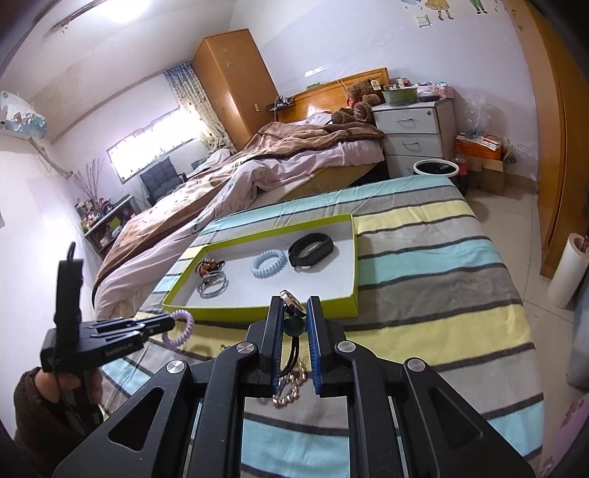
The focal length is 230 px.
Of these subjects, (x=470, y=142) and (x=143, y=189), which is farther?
(x=143, y=189)

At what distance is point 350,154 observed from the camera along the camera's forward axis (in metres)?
1.084

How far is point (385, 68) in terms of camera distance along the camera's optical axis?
1.125m

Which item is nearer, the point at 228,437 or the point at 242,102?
the point at 228,437

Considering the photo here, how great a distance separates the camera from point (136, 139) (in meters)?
2.171

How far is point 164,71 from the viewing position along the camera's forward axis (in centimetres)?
194.6

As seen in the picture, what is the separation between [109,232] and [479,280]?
9.894ft

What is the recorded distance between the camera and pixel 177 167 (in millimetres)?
2578

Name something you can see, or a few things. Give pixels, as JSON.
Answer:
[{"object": "black cord necklace", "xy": [293, 325]}, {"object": "purple coil", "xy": [182, 329]}, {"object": "gold chain", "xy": [291, 386]}]

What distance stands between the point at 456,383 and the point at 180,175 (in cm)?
295.2

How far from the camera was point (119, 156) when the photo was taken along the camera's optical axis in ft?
6.867

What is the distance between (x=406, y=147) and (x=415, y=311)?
3.963 ft

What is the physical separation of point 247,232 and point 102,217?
8.567ft

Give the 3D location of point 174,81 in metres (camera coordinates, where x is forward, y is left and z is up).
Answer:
(2.069, 1.550, 2.168)

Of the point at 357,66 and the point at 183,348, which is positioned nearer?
the point at 183,348

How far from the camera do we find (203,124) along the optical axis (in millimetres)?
2517

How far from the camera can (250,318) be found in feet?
0.817

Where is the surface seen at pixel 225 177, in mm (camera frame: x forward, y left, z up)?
(1380, 436, 449)
